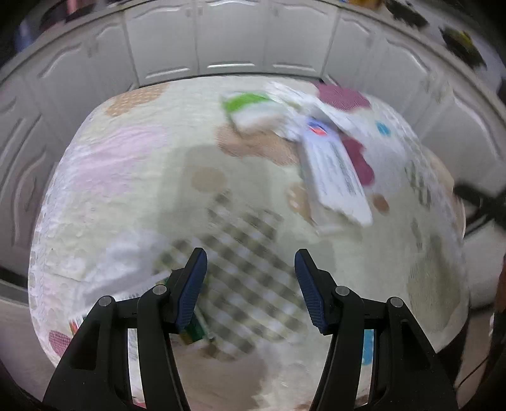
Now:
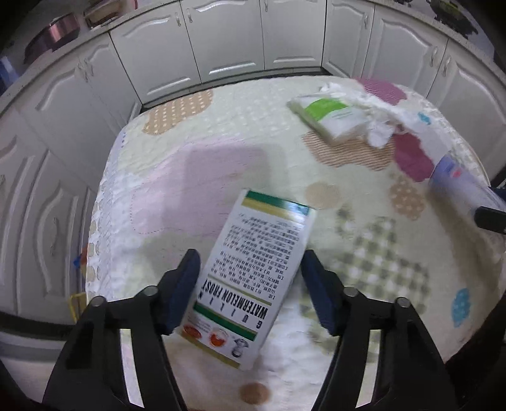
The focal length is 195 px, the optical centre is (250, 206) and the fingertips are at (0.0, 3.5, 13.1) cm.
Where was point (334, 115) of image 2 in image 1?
[247, 108]
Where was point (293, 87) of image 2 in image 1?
[238, 84]
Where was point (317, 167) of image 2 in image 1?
[215, 155]
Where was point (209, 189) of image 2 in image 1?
[127, 163]
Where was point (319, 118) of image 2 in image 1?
[233, 110]
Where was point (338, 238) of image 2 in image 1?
[208, 220]
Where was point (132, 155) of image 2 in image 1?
[92, 131]
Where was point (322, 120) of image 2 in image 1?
[235, 111]
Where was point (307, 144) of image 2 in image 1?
[219, 133]
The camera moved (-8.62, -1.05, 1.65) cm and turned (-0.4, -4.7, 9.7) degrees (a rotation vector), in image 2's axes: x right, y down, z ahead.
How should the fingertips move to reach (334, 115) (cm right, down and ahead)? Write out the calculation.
Same point in image 1: (247, 108)
Lens distortion: too large to triangulate
Depth ≈ 16.5 cm
Right of the camera ≈ 8.3 cm
Down from the camera ≈ -9.0 cm
Offset = (right, down, depth) - fingertips = (8.3, -9.0, 16.5) - (0.0, 3.5, 13.1) = (8.3, -12.5, 3.4) cm
Between the fingers? no
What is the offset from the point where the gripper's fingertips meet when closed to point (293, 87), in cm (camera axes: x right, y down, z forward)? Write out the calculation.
Same point in image 1: (238, 84)
Lens distortion: too large to triangulate
Depth ≈ 23.0 cm
Right of the camera ≈ 6.0 cm
Down from the camera ≈ -16.6 cm
Offset = (right, down, depth) - fingertips = (6.0, -16.6, 23.0) - (0.0, 3.5, 13.1) = (6.0, -20.1, 9.9) cm
Between the fingers? no
